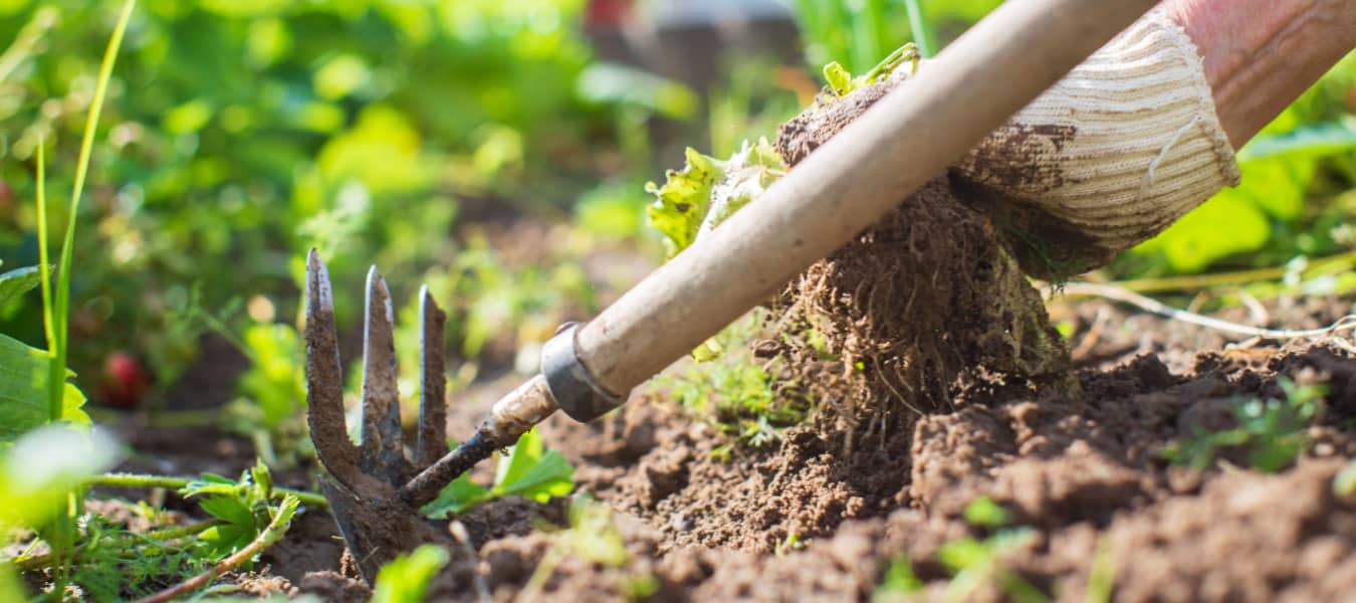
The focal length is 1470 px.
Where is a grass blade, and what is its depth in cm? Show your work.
Pixel: (46, 286)
Edge pixels: (38, 143), (54, 420)
Size in pixels = √((54 - 38)² + (420 - 143)²) = 277 px
Real size ≈ 11.4 cm
Distance from the camera = focal length · real size / size in pixels = 1470 · 11.4 / 277 = 60.5 cm
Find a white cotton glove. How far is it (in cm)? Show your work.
Pixel: (1105, 154)
Edge pixels: (1005, 230), (1203, 74)
Size in pixels = √((1203 - 1005)² + (230 - 74)²) = 252 px
Real size ≈ 11.5 cm
Distance from the camera = focal length · real size / size in pixels = 1470 · 11.5 / 252 = 67.1 cm
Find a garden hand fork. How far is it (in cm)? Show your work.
Pixel: (379, 429)
Edge pixels: (373, 266), (376, 576)
Size in pixels = √((376 - 373)² + (576 - 266)²) = 310 px
Real size ≈ 14.9 cm
Distance from the camera = focal length · real size / size in pixels = 1470 · 14.9 / 310 = 70.7 cm
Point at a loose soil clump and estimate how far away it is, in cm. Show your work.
Pixel: (909, 300)
Edge pixels: (820, 99), (949, 404)
Size in pixels = √((949 - 820)² + (404 - 99)²) = 331 px
Real size ≈ 15.0 cm
Distance from the camera = focal length · real size / size in pixels = 1470 · 15.0 / 331 = 66.6 cm
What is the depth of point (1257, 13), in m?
0.694
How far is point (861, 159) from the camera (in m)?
0.575
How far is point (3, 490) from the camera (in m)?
0.525
